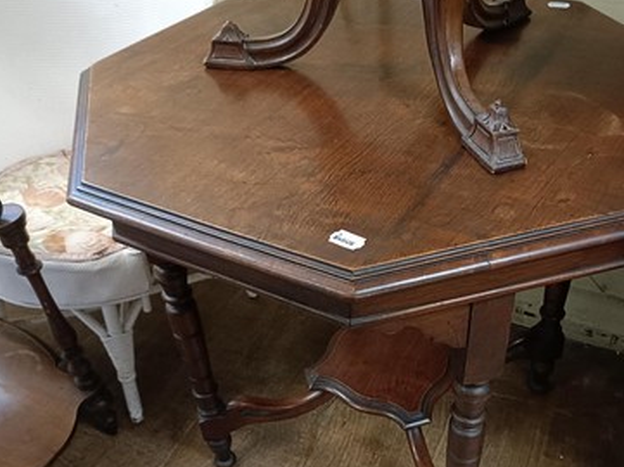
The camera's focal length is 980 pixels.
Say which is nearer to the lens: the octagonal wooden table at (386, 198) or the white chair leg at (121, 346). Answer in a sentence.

I'd say the octagonal wooden table.

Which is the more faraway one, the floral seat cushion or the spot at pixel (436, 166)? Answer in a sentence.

The more distant is the floral seat cushion.

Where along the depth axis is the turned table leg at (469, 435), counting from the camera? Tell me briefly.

Roughly 1.55 m from the viewpoint.

